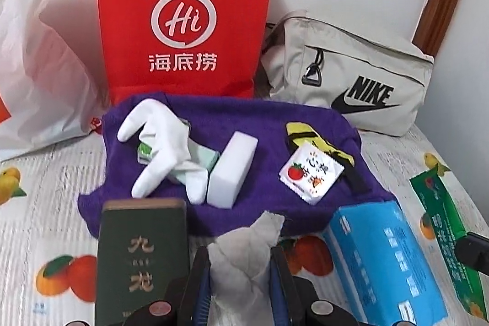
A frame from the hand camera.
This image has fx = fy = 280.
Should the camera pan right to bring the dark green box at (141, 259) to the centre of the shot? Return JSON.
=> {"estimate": "no"}
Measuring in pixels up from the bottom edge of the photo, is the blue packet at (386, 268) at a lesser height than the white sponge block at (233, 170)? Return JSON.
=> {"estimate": "yes"}
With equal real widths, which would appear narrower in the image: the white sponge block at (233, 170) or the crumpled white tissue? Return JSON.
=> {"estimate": "the white sponge block"}
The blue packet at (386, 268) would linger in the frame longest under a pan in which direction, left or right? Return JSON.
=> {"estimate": "right"}
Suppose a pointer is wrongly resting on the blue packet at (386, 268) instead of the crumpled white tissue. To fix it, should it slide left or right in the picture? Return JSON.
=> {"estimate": "left"}
